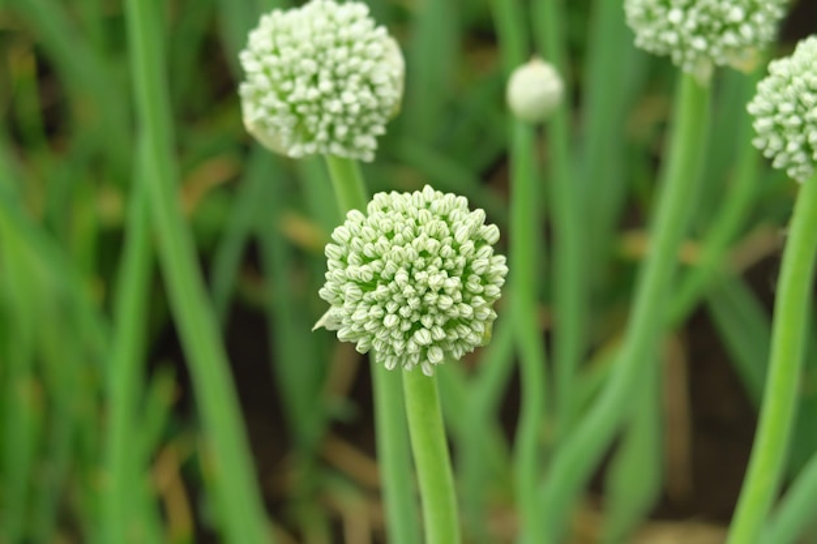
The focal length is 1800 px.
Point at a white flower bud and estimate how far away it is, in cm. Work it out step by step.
Location: (534, 90)
Opposite edges: (524, 120), (544, 61)
Span in pixels = √((544 − 524)² + (120 − 61)²) = 62 px
Physical span ≈ 2.5 cm
Distance = focal length × physical span / span in pixels = 1800 × 2.5 / 62 = 72.6 cm
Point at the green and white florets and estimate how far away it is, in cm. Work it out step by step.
Location: (414, 278)
Opposite edges: (329, 328), (496, 227)
Span in pixels = √((496 − 329)² + (328 − 227)²) = 195 px
Physical span ≈ 5.8 cm
Distance = focal length × physical span / span in pixels = 1800 × 5.8 / 195 = 53.5 cm
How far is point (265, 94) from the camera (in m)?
0.66
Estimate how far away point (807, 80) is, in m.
0.60
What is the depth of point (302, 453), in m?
1.06
